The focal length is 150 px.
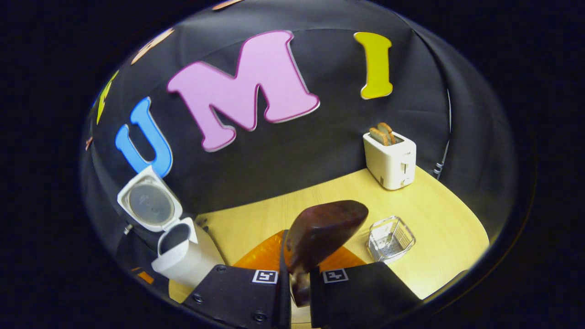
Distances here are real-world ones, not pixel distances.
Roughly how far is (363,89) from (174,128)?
586mm

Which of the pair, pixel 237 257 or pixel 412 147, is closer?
pixel 412 147

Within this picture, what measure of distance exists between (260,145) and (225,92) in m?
0.202

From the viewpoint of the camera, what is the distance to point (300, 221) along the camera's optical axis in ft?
0.231

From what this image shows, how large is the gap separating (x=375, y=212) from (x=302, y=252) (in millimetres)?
409

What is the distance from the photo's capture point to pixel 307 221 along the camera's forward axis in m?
0.064

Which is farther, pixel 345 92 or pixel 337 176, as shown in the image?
pixel 337 176

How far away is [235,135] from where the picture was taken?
0.372 metres

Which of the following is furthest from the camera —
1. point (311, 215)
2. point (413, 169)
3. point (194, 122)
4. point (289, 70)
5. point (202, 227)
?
point (202, 227)

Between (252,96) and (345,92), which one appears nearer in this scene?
(252,96)

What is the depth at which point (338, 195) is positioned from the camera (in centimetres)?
51.0

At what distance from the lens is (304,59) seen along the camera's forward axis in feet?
0.886

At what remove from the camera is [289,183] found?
1.834ft

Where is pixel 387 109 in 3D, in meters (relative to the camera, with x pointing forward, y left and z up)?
(0.428, -0.355, 0.251)

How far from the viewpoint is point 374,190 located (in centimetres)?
46.0

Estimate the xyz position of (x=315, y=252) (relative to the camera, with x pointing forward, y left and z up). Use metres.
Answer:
(0.064, -0.011, -0.049)

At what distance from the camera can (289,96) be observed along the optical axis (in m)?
0.330

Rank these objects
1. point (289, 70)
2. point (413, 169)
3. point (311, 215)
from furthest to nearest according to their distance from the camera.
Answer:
point (413, 169), point (289, 70), point (311, 215)

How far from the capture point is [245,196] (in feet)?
1.852

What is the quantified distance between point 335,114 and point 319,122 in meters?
0.059

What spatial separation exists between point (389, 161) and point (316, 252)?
417 millimetres

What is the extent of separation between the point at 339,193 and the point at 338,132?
9.69 inches

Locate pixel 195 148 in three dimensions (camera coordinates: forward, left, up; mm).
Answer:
(366, 290, 67)
